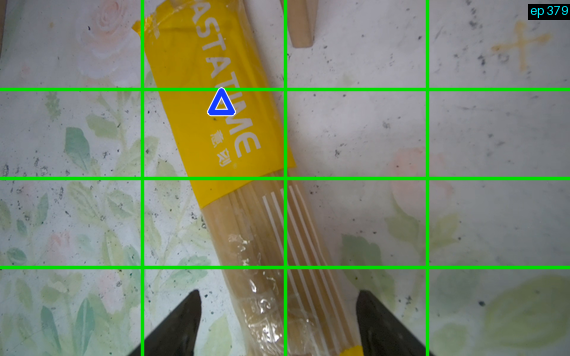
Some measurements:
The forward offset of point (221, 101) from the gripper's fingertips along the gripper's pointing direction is 0.076 m.
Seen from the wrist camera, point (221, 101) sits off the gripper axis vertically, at 0.076 m up.
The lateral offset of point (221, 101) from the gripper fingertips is 0.035 m to the left.
